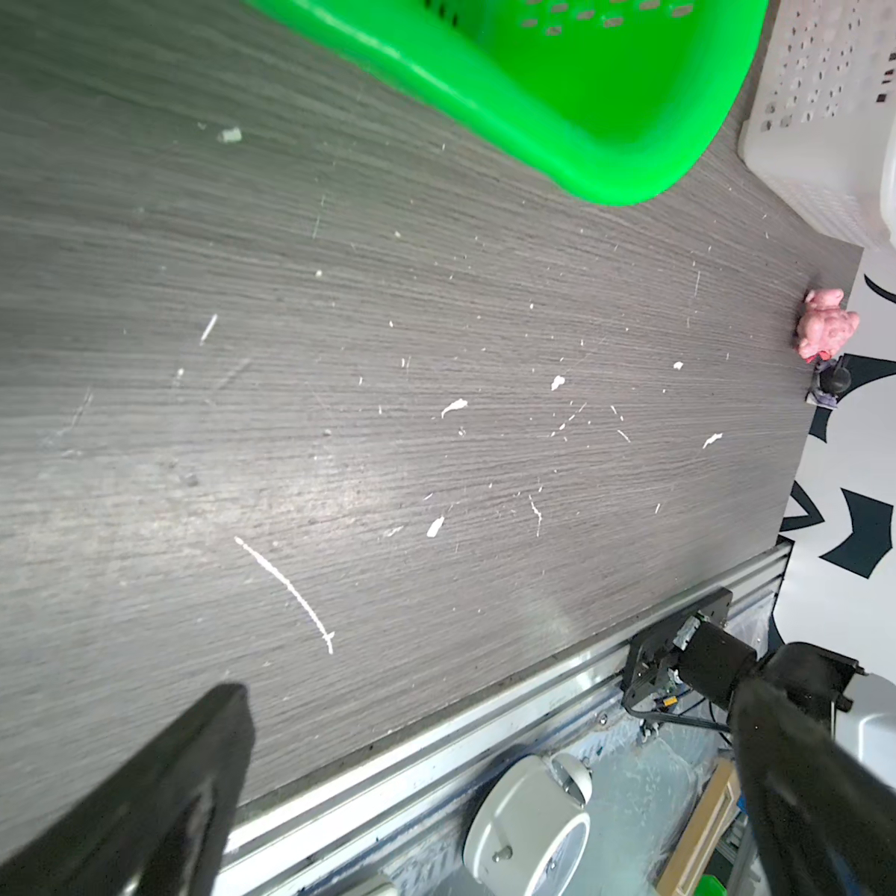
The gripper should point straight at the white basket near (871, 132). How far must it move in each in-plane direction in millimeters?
Go 213 millimeters to the right and 101 millimeters up.
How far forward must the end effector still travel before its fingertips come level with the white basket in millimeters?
248 millimeters along the approach axis.
